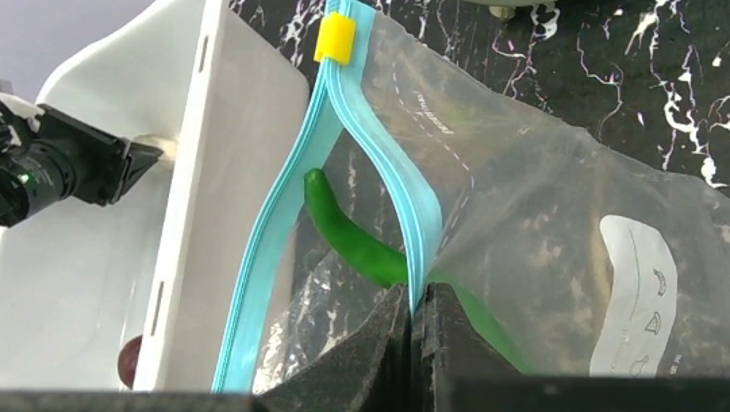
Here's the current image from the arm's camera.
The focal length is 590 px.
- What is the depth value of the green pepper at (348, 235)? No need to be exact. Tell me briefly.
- 13 cm, roughly.
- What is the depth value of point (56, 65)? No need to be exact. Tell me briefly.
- 78 cm, roughly.
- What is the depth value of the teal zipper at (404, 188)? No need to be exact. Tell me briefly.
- 11 cm, roughly.
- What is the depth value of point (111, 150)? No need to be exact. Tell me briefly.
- 62 cm, roughly.
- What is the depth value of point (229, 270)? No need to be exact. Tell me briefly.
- 46 cm, roughly.
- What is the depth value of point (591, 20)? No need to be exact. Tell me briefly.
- 43 cm, roughly.
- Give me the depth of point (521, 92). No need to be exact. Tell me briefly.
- Roughly 45 cm.
